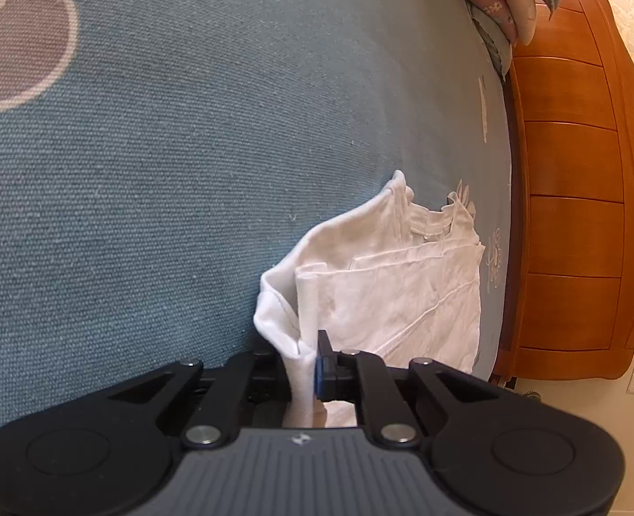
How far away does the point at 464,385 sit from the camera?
0.259 feet

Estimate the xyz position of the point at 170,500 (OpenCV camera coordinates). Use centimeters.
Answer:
(-2.3, 4.0, 3.9)

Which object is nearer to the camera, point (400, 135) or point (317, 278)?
point (317, 278)

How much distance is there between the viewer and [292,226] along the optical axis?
0.144 m

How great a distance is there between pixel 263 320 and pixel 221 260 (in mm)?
28

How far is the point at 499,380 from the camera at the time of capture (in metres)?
1.053

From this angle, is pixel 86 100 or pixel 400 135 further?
pixel 400 135

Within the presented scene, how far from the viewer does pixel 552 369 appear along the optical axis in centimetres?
92.0

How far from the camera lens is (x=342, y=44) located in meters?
0.163

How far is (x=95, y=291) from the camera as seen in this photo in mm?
79

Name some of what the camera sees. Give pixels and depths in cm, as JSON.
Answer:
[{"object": "blue-green bedspread", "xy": [214, 179], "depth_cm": 11.0}, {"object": "white shirt", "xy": [402, 295], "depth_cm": 23.7}]

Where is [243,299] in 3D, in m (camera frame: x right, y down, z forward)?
(-0.028, 0.016, 0.126)

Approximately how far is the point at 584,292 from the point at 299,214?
1171 millimetres

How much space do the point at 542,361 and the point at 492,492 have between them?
123.3cm

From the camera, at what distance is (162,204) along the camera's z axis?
0.313 feet

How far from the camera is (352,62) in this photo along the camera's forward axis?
0.565 feet

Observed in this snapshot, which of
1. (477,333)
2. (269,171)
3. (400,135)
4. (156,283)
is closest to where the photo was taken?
(156,283)

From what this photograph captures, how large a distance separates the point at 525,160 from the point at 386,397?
115.1 centimetres
